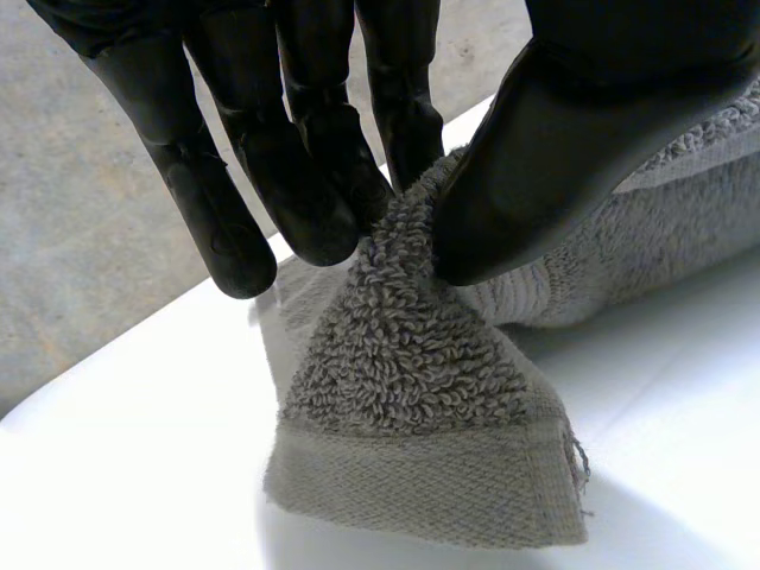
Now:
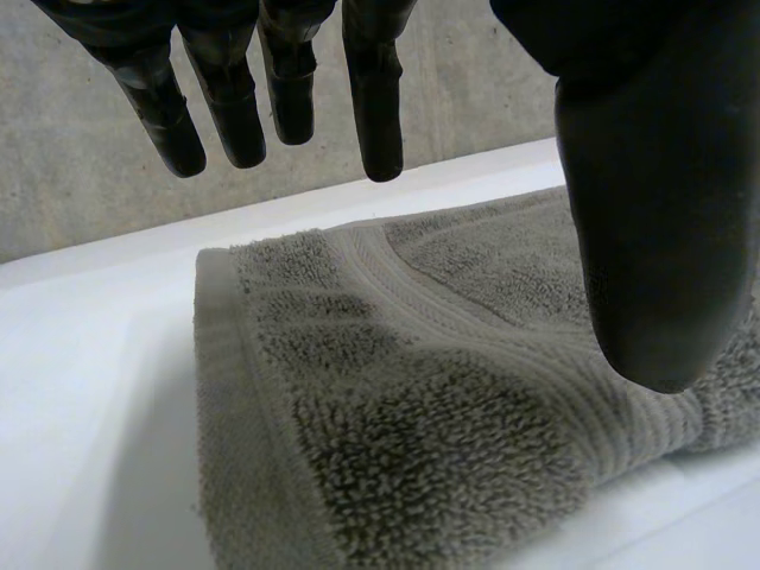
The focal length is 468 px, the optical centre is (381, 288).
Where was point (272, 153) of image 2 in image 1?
hidden
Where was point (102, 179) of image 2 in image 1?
[85, 292]
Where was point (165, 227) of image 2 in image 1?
[157, 314]
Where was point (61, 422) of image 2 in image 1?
[148, 513]
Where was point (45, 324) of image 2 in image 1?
[93, 439]
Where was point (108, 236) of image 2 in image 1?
[109, 341]
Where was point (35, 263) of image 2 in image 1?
[52, 389]
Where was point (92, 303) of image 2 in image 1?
[125, 406]
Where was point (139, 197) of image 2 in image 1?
[124, 296]
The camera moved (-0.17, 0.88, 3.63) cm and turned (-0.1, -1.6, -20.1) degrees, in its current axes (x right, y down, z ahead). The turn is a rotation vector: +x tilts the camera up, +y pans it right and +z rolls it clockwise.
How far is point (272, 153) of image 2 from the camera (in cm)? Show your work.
Same point in image 1: hidden, so can't triangulate
Estimated depth: about 56.8 cm
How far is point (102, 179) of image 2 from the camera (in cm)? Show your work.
Same point in image 1: (85, 292)
Lens distortion: small
Corrected for the turn = (85, 292) rotated by (0.1, 1.6, 20.1) degrees = (119, 193)
Shift in x = 119 - 102 = 17 px
Pixels from centre = 119 - 381 = -262 px
Depth = (focal length * move right - pixels from centre * move ahead) / shift = (468 * (-0.17) - (-262) * 3.63) / 17 = (-79.56 - (-951.06)) / 17 = 871.5 / 17 = 51.3 cm
